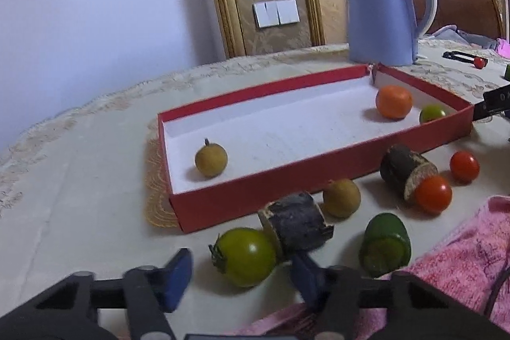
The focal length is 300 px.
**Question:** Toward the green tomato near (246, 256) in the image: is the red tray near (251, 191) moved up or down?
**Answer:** down

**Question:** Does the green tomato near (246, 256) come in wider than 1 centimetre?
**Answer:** yes

